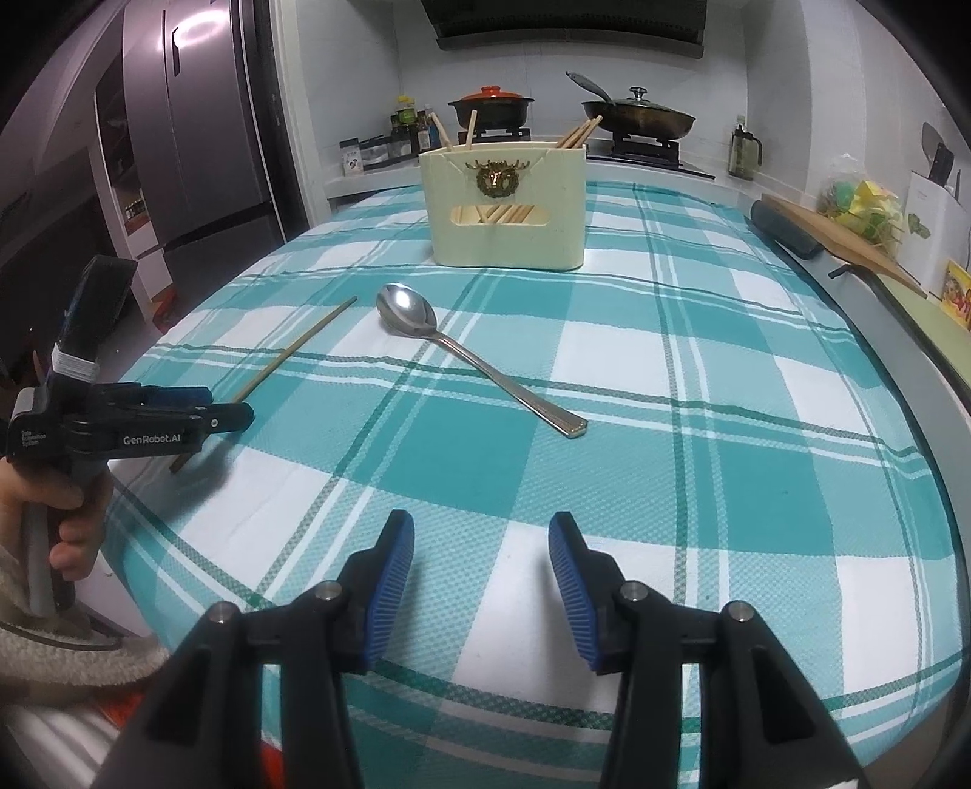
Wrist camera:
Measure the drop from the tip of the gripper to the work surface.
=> The tips are 28 mm up.
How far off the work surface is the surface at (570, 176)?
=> It's 95 mm up.
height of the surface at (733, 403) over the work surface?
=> Its height is 0 mm.
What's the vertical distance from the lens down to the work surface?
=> The camera is at 145 mm.
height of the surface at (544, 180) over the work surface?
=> It's 91 mm up.
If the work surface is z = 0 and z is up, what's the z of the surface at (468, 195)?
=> Its height is 77 mm.
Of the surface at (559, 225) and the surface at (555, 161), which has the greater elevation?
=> The surface at (555, 161) is higher.
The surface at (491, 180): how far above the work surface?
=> Its height is 92 mm.
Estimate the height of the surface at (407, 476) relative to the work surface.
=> Its height is 0 mm.
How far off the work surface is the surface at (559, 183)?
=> Its height is 88 mm.
